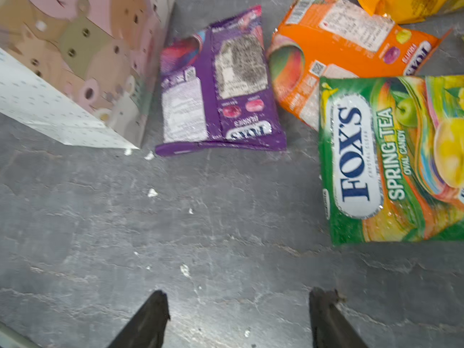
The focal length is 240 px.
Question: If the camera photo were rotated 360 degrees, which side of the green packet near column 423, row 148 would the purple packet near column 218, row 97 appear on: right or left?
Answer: left

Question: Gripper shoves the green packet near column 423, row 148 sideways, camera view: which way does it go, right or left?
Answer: right

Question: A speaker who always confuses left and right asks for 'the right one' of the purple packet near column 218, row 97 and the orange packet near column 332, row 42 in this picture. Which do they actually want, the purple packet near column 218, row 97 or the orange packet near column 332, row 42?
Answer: the purple packet

